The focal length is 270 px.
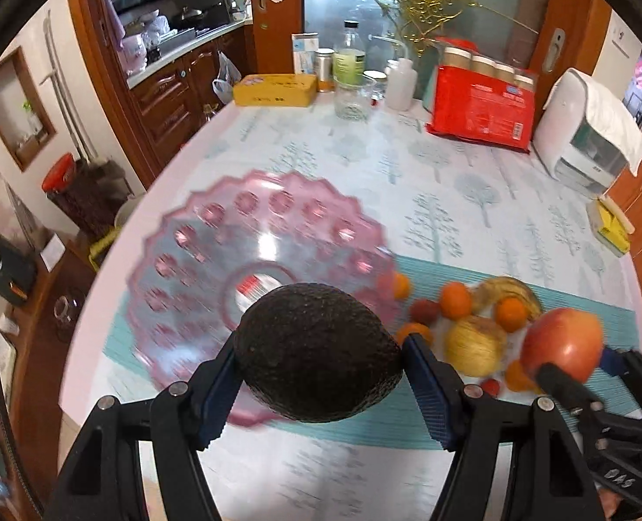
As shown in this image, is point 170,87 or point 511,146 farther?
point 170,87

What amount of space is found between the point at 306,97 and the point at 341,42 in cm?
16.2

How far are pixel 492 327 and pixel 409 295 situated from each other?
0.108 metres

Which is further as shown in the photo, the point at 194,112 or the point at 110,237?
the point at 194,112

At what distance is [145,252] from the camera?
26.0 centimetres

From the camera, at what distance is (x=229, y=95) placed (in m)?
1.486

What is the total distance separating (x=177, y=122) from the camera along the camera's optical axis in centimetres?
123.2

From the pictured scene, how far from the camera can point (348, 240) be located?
0.293 meters

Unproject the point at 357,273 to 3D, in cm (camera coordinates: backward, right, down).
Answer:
(-27.7, 3.8, 1.3)

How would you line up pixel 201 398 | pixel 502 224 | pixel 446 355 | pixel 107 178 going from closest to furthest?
pixel 201 398 < pixel 446 355 < pixel 502 224 < pixel 107 178

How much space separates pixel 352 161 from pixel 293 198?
16.9cm

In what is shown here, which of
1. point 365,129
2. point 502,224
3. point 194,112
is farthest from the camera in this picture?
point 194,112

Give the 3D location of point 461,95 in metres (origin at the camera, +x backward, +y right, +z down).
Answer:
(-0.410, 0.279, -0.333)

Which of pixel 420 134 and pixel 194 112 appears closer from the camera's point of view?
pixel 420 134

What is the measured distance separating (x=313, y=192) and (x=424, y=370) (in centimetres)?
25.8

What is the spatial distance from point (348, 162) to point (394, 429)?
39.3 centimetres

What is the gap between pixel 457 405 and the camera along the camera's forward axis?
0.064 metres

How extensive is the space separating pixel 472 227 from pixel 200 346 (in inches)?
15.83

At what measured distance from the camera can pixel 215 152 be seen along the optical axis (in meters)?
0.447

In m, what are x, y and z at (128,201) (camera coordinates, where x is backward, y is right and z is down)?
(-1.158, -1.038, -0.324)

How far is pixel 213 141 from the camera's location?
0.467 metres

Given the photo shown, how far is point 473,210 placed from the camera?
385mm

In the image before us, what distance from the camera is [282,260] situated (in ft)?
1.063
